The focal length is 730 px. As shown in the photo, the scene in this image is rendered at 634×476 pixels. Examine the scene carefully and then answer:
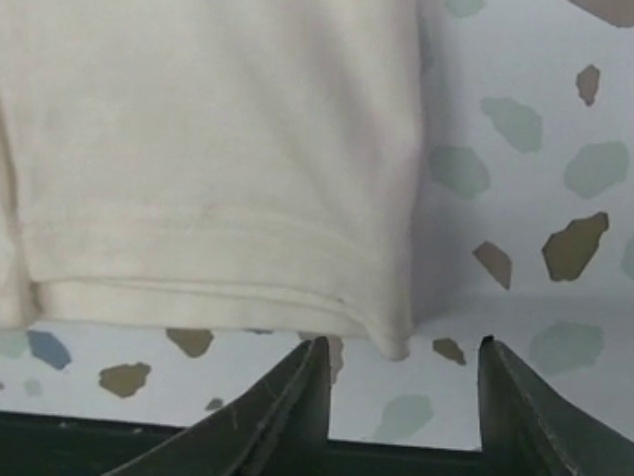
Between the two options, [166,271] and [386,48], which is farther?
[166,271]

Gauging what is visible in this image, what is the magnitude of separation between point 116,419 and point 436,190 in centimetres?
13.0

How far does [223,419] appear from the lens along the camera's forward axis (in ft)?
0.337

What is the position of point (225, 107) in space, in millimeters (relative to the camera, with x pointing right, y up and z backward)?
(-22, 32, -186)

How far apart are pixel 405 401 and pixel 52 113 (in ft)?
0.403

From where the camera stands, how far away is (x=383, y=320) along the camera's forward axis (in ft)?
0.589

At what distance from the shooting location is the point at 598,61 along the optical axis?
154 mm

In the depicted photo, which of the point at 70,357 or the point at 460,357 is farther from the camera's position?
the point at 70,357

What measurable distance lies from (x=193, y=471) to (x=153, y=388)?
149 millimetres

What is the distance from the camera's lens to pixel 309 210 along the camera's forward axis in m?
0.189

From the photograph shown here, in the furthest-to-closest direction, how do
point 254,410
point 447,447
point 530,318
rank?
point 447,447 > point 530,318 > point 254,410

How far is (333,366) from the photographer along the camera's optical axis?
0.669 ft

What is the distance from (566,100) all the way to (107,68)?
11.4cm

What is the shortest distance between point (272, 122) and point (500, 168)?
0.057 m

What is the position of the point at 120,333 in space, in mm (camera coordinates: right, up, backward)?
(-58, -29, -223)

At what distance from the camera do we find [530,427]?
9.3 centimetres

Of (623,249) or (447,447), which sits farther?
(447,447)

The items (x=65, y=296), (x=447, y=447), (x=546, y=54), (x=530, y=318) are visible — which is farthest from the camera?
(x=65, y=296)

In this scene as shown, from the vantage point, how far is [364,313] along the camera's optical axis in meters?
0.184

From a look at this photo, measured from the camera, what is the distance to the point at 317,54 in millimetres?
172

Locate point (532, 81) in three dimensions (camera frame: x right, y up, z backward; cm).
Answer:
(4.9, 3.5, -16.1)

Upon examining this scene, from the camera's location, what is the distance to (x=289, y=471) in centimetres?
10.0

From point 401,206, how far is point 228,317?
0.067 meters
